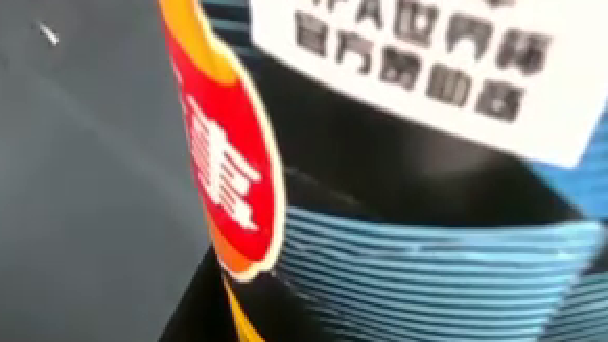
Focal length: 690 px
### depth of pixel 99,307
Around 268 mm.

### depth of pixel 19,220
Around 289 mm.

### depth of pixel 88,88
Around 338 mm.

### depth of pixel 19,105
Around 326 mm.

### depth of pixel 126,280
Around 278 mm.

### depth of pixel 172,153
Around 321 mm.

